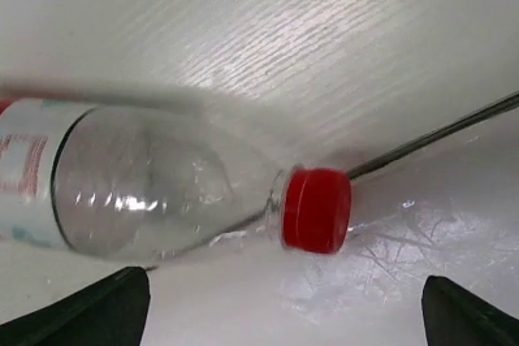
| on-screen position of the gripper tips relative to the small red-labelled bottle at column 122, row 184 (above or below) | Below |
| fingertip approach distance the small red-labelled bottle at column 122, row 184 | 4.2 cm |
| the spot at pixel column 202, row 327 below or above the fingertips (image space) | Below |
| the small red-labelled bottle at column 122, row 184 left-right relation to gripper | Left |
